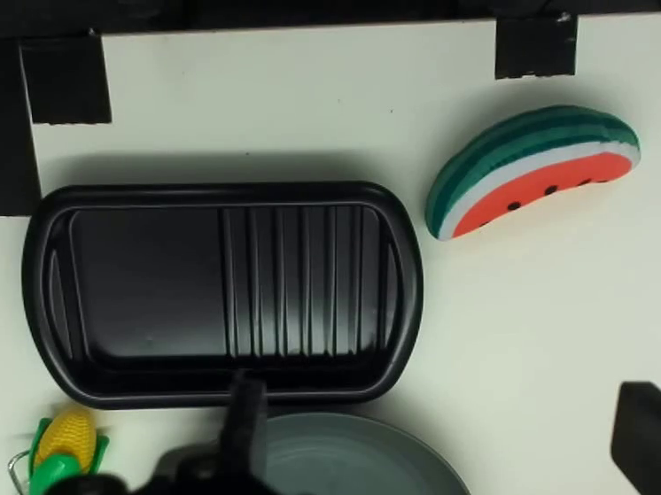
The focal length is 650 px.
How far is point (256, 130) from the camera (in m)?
0.410
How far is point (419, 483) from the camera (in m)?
0.499
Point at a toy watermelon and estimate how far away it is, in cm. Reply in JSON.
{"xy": [563, 147], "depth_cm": 37.8}
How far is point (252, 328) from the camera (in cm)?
45.6
